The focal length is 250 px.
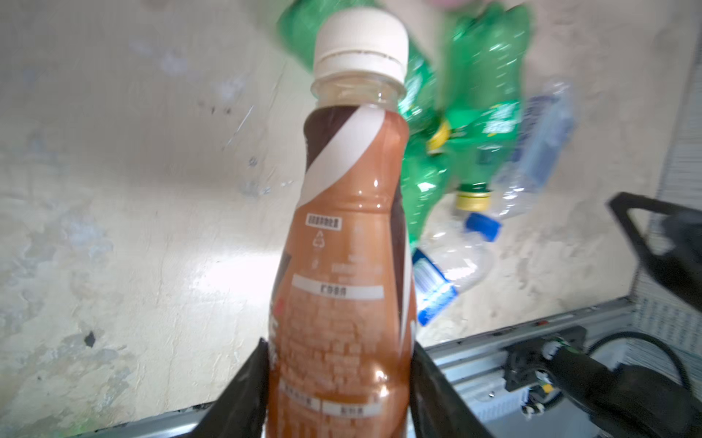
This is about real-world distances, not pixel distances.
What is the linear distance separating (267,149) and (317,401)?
0.17m

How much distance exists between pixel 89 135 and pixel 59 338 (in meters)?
0.13

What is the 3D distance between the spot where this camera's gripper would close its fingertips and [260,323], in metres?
0.15

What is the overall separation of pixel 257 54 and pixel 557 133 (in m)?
0.28

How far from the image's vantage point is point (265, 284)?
215 mm

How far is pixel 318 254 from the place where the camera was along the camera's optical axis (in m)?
0.07

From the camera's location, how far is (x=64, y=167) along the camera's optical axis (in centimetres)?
15.5

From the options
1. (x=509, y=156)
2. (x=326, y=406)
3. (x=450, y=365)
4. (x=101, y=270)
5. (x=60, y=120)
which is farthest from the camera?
(x=450, y=365)

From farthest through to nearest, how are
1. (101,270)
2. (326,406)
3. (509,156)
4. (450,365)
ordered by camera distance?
(450,365), (509,156), (101,270), (326,406)

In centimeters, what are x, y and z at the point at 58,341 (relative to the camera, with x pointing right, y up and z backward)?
(-19.3, -8.5, -16.9)

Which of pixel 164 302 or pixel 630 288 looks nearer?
pixel 164 302

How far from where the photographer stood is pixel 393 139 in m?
0.07

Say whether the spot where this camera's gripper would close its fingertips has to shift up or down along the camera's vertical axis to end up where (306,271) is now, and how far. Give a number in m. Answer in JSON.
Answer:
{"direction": "up", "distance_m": 0.034}

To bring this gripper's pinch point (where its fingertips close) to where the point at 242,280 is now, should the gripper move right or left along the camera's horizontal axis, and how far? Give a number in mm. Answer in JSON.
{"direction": "left", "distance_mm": 80}

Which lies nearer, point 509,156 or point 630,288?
point 509,156

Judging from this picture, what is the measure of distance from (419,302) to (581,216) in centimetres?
35.7

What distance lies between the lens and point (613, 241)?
0.43m

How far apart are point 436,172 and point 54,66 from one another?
0.829ft

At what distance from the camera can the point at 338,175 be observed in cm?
7.3

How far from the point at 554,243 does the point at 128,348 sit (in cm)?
51.7

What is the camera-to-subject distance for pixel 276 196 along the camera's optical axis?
206 mm

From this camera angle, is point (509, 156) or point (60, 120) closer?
point (60, 120)

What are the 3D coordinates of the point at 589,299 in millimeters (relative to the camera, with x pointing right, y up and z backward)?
(447, -146, -435)

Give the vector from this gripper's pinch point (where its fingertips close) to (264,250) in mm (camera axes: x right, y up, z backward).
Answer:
(-62, 20, -116)

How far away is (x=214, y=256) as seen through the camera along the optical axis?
0.644 feet

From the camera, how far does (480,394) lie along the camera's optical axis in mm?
361

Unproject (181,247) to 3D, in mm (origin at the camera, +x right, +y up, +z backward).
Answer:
(-118, -25, -187)
